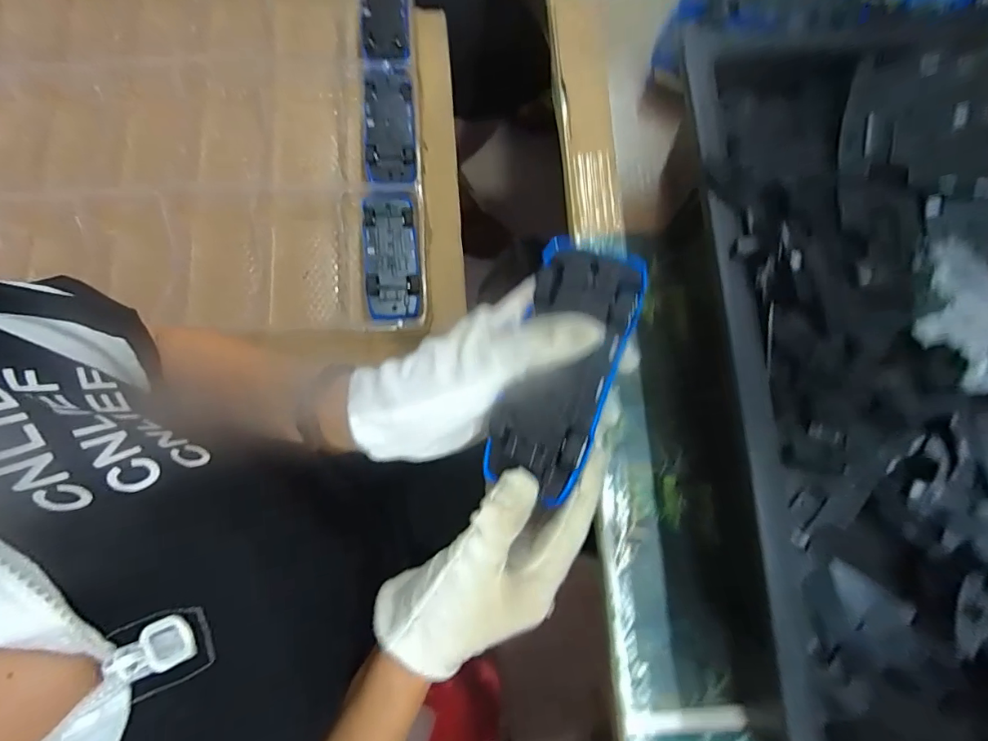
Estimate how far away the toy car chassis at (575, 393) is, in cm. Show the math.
Endpoints: (626, 251), (543, 507)
Real size ≈ 13.6 cm
Size in the image = √((626 − 543)² + (507 − 251)²) = 269 px
Focal length ≈ 480 px
Distance = focal length × real size ÷ size in the image = 480 × 13.6 ÷ 269 = 24.3 cm
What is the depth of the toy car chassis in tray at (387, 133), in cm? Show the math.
Endpoints: (387, 69), (392, 184)
Real size ≈ 12.3 cm
Size in the image = √((392 − 387)² + (184 − 69)²) = 115 px
Distance = focal length × real size ÷ size in the image = 480 × 12.3 ÷ 115 = 51.3 cm
